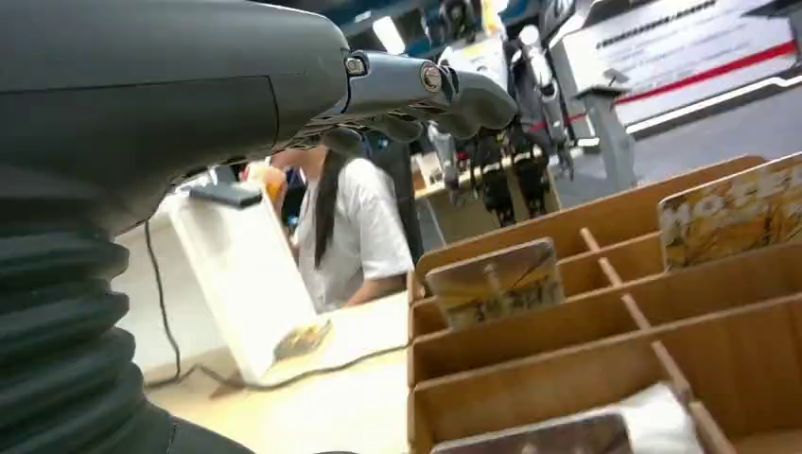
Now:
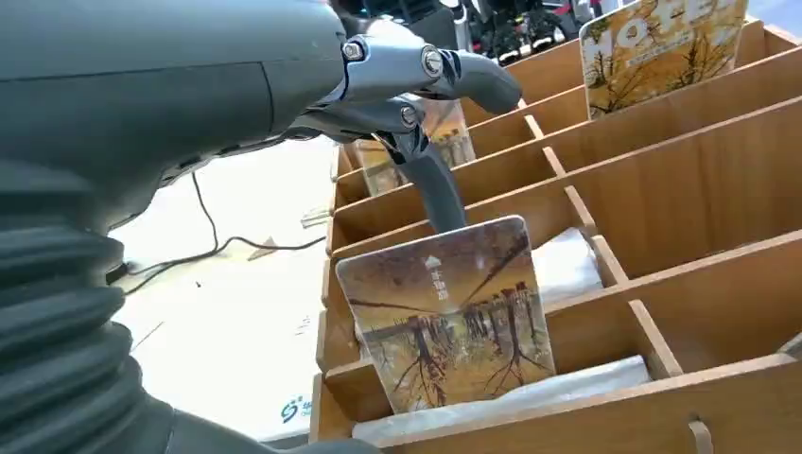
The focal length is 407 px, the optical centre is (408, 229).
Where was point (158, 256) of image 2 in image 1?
hidden
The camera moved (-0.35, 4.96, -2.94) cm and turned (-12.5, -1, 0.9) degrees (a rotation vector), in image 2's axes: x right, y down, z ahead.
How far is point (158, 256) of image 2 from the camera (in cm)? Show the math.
In image 1: hidden, so can't triangulate
Depth ≈ 77.5 cm
